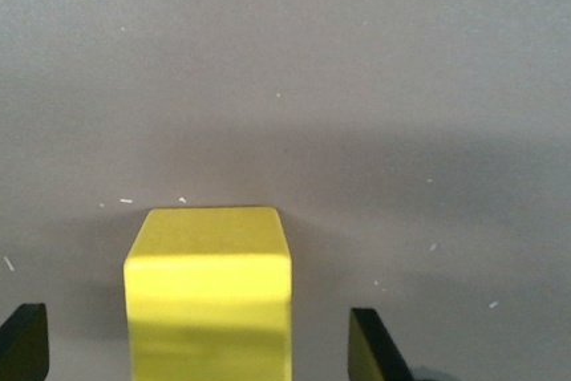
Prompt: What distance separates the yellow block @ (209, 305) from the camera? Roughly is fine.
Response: Approximately 16 cm

